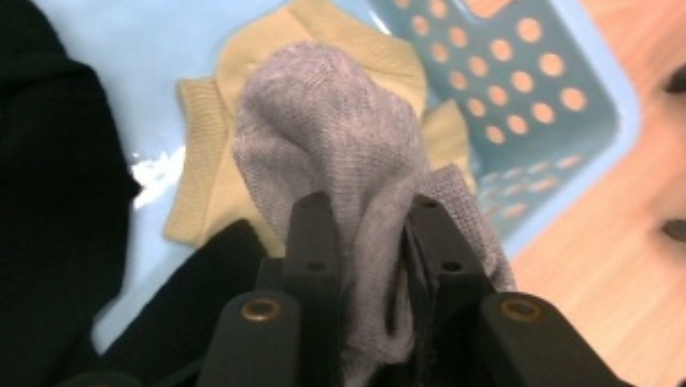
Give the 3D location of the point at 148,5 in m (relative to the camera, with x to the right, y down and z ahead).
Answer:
(-0.084, -0.081, 0.207)

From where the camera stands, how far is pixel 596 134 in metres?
0.180

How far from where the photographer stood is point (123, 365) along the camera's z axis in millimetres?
172

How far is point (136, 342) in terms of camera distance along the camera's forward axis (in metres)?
0.175

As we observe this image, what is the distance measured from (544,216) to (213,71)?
0.144 metres

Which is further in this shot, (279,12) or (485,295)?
(279,12)

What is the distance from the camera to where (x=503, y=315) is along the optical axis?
71mm

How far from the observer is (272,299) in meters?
0.073

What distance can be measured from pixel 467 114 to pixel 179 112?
0.426 ft

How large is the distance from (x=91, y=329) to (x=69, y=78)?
0.314 feet

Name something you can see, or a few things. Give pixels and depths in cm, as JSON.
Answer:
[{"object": "grey sock", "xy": [336, 143], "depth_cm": 9.9}, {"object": "blue basket", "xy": [562, 75], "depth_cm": 18.3}]

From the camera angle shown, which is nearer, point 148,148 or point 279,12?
point 148,148

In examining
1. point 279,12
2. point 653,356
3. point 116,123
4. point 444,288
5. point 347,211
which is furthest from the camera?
point 653,356

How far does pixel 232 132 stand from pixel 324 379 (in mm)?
146

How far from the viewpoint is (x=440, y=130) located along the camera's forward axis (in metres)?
0.225

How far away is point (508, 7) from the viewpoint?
184mm

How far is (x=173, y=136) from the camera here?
20.3 centimetres

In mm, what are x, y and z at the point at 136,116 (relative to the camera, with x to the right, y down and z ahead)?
(-86, -32, 200)
